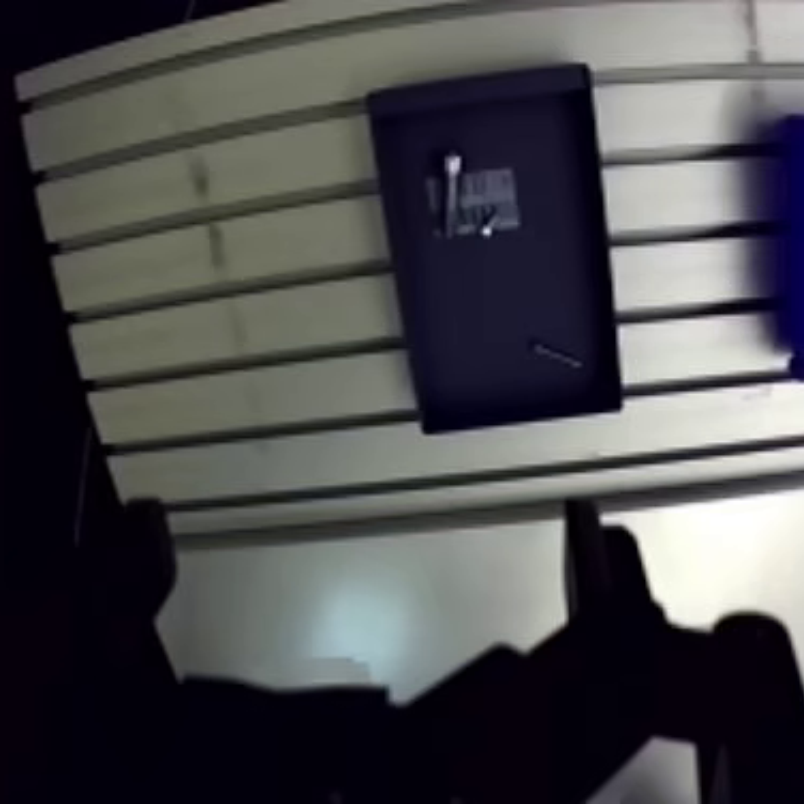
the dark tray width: 5.0 in
